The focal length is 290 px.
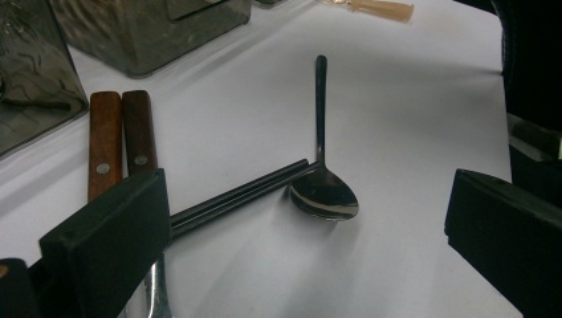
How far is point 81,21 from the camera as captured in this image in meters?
0.194

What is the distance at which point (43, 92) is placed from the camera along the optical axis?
148 millimetres

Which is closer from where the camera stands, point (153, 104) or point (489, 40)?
point (153, 104)

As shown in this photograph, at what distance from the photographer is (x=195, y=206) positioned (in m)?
0.144

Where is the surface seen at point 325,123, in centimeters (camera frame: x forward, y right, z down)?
(21.3, 3.3, -2.6)

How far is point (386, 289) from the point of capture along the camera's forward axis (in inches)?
5.44

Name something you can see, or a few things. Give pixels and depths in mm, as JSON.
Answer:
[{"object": "dark spoon", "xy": [324, 192], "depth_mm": 155}]

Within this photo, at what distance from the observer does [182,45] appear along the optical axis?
225 millimetres

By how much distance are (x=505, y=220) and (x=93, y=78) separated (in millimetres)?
238

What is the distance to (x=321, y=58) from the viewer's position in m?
0.270

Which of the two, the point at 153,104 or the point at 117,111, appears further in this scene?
the point at 153,104

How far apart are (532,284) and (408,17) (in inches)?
15.41

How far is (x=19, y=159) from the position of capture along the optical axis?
0.149 metres

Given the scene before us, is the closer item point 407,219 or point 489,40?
point 407,219

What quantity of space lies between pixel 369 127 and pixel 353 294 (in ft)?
0.416

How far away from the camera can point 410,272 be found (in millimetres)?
147

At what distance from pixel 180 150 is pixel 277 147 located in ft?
0.197

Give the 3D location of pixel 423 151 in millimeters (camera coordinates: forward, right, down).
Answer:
(212, 105, -6)
